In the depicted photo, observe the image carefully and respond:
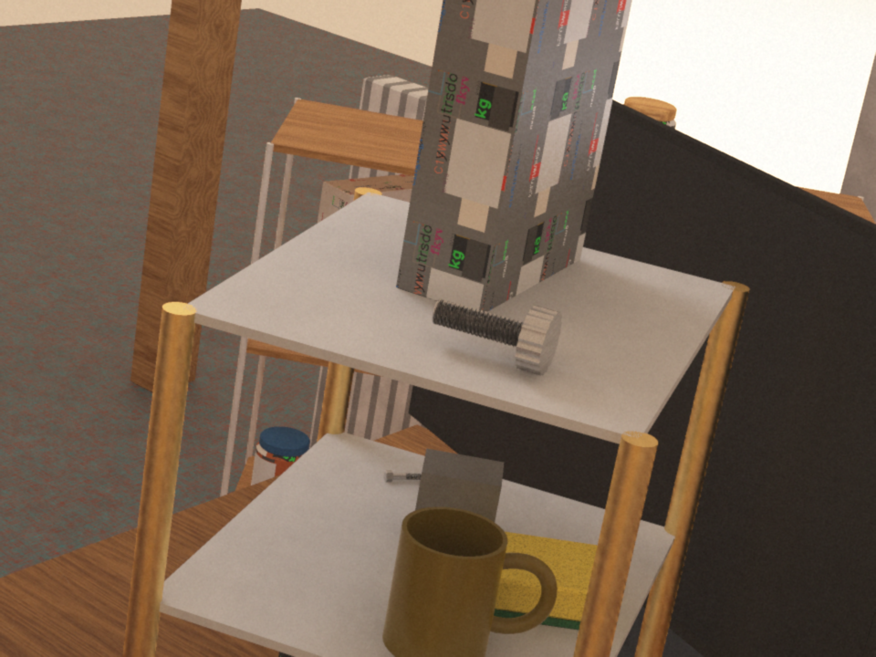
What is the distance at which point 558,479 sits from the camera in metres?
1.538

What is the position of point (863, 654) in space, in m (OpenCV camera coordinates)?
(0.300, 0.230, 1.248)

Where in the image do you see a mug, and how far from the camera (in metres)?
(455, 588), 1.051 metres

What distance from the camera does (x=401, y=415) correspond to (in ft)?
10.953

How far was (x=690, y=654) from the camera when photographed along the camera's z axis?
1521 millimetres

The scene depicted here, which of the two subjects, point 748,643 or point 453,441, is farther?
point 453,441

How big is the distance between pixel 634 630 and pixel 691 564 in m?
0.168

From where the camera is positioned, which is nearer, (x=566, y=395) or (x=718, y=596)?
(x=566, y=395)

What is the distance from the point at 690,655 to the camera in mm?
1519

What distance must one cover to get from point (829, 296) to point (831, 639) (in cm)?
24.7

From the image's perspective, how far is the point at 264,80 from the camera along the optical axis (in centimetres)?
626.4

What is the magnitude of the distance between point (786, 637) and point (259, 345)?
123.5cm

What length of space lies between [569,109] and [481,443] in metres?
0.567

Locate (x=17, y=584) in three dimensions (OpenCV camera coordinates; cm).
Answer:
(-34.9, 21.2, 146.9)

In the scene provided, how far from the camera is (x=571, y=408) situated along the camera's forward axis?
98.4 centimetres

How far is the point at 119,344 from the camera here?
3.844 meters

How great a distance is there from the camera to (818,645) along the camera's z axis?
128.4cm

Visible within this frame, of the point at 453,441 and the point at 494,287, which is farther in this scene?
the point at 453,441
